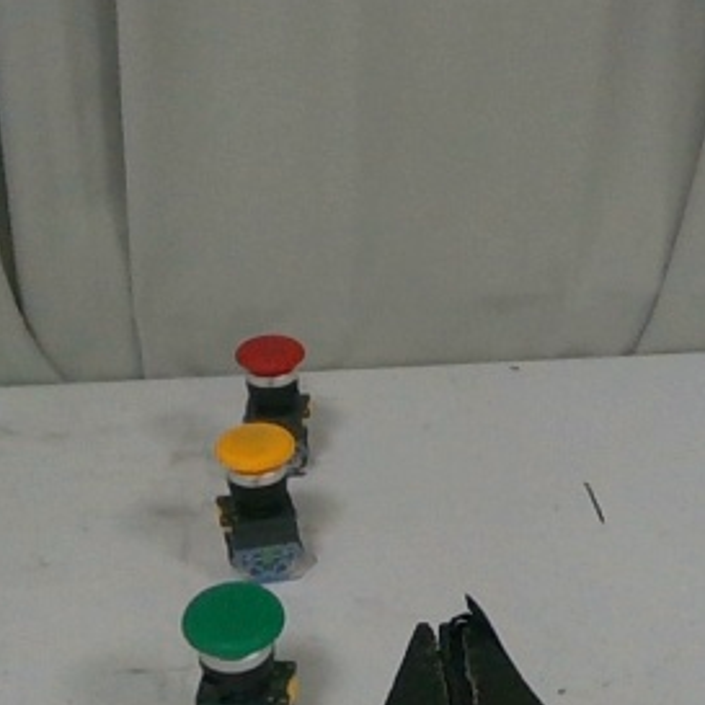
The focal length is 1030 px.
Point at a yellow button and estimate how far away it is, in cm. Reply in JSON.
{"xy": [251, 450], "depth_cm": 48.0}
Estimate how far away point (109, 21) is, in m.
0.546
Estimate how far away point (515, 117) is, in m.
0.585
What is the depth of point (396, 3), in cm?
54.6
